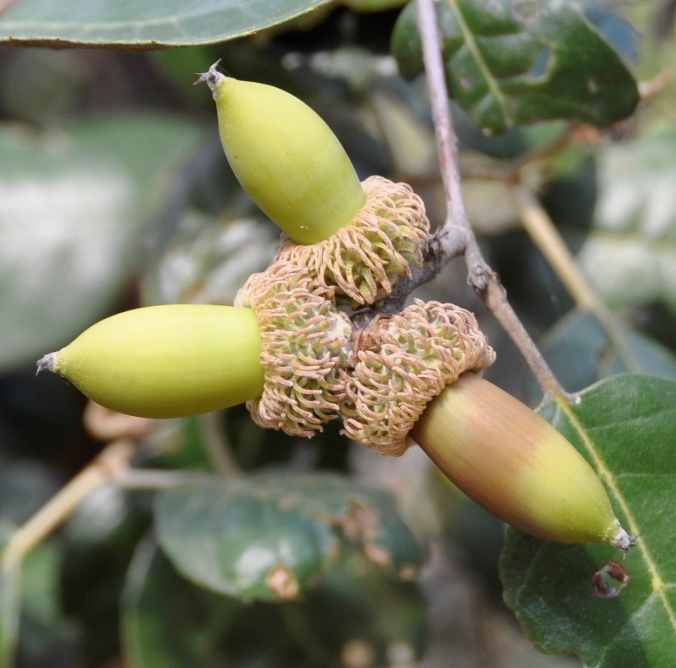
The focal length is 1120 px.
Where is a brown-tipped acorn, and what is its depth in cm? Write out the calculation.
Position in the image: (517, 464)
Edge pixels: (432, 401), (629, 547)
Size in pixels = √((629 - 432)² + (547 - 401)²) = 245 px
Physical size ≈ 2.4 cm
Depth = focal length × physical size / size in pixels = 1120 × 2.4 / 245 = 11.0 cm
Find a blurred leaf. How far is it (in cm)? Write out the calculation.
Position in the image: (277, 532)
Edge pixels: (157, 534), (409, 532)
Size in pixels = √((409 - 157)² + (534 - 532)²) = 252 px
Physical size ≈ 3.6 cm
Depth = focal length × physical size / size in pixels = 1120 × 3.6 / 252 = 16.0 cm
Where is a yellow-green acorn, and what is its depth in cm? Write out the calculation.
Position in the image: (165, 359)
Edge pixels: (38, 367), (259, 355)
Size in pixels = √((259 - 38)² + (367 - 355)²) = 221 px
Physical size ≈ 2.2 cm
Depth = focal length × physical size / size in pixels = 1120 × 2.2 / 221 = 11.1 cm
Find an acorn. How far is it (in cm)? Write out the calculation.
Position in the image: (318, 193)
Edge pixels: (206, 73), (397, 280)
Size in pixels = √((397 - 206)² + (280 - 73)²) = 282 px
Physical size ≈ 3.0 cm
Depth = focal length × physical size / size in pixels = 1120 × 3.0 / 282 = 11.9 cm
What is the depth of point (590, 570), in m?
0.120
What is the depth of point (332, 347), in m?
0.117
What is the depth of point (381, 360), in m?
0.115
